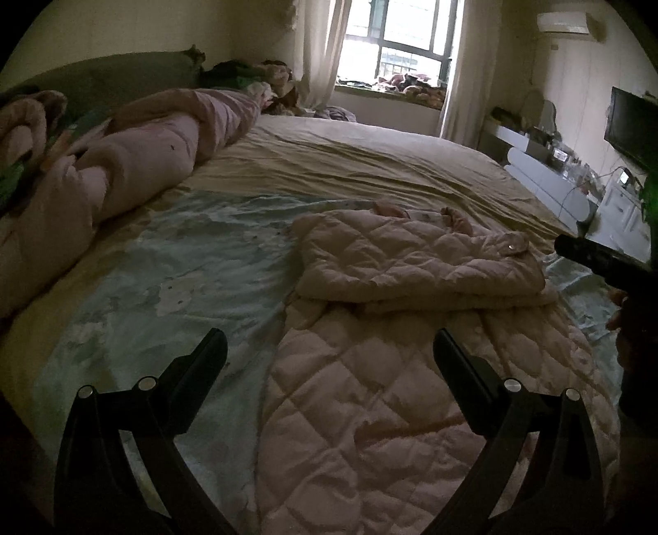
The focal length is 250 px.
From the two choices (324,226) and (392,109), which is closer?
(324,226)

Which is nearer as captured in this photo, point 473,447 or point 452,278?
point 473,447

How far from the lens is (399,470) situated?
15.9 cm

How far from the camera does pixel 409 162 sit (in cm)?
88.9

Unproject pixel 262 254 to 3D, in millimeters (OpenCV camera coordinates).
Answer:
(-118, -14, 439)

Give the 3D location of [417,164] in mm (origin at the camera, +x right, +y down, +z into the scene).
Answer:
(341, -377, 886)

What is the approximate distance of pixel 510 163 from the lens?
1773mm

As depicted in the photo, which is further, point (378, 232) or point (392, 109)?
point (392, 109)

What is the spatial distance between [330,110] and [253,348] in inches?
94.73

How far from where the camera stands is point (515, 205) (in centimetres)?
73.6

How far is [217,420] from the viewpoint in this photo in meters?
0.21

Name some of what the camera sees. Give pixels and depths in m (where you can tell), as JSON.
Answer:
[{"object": "bed", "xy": [370, 164], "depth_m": 0.842}, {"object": "TV", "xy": [629, 123]}, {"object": "pale pink quilted coat", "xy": [411, 263], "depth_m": 0.341}, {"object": "rolled pink duvet", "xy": [144, 164], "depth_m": 0.458}, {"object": "white dresser", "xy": [551, 181]}, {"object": "light blue blanket", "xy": [185, 263], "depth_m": 0.400}]

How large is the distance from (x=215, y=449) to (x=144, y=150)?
63.1 cm

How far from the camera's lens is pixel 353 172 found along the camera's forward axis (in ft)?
2.46

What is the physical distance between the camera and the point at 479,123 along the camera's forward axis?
213.8 centimetres

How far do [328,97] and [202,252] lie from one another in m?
2.32

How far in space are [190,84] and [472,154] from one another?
1941 millimetres

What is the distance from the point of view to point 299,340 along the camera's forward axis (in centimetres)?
27.1
